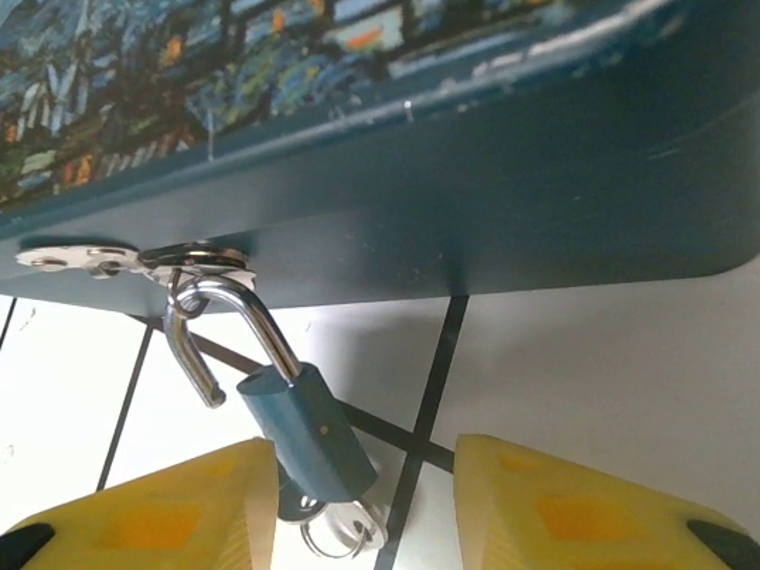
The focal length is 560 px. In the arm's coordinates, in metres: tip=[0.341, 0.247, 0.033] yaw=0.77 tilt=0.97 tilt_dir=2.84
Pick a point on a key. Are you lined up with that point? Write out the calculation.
Key: at (326, 524)
Where the gripper would land, going straight down: (428, 465)
Gap right in the picture ~ -0.027 m
Gap up in the picture ~ -0.012 m
Picture right, in the arm's axes = (cos(yaw), sin(yaw)) = (cos(0.77), sin(0.77)) = (0.718, 0.696)
Picture up, in the arm's axes = (-sin(yaw), cos(yaw)) = (-0.696, 0.718)
Move = gap right * picture right + gap up * picture up = -0.027 * (0.718, 0.696) + (-0.012) * (-0.696, 0.718) = (-0.011, -0.027) m
Goal = tip + move = (0.341, 0.247) + (-0.011, -0.027) = (0.330, 0.220) m
Length of the move = sqrt((-0.011)**2 + (-0.027)**2) = 0.029 m
Lined up (within 0.02 m)? 0.029 >= 0.02, so no
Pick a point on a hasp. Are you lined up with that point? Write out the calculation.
Hasp: at (135, 256)
Where the gripper would land, going straight down: (428, 465)
Gap right in the picture ~ -0.012 m
Gap up in the picture ~ 0.028 m
Picture right, in the arm's axes = (cos(yaw), sin(yaw)) = (cos(0.77), sin(0.77)) = (0.718, 0.696)
Picture up, in the arm's axes = (-sin(yaw), cos(yaw)) = (-0.696, 0.718)
Move = gap right * picture right + gap up * picture up = -0.012 * (0.718, 0.696) + 0.028 * (-0.696, 0.718) = (-0.028, 0.012) m
Goal = tip + move = (0.341, 0.247) + (-0.028, 0.012) = (0.313, 0.259) m
Length of the move = sqrt((-0.028)**2 + 0.012**2) = 0.030 m
Lined up (within 0.02 m)? 0.030 >= 0.02, so no
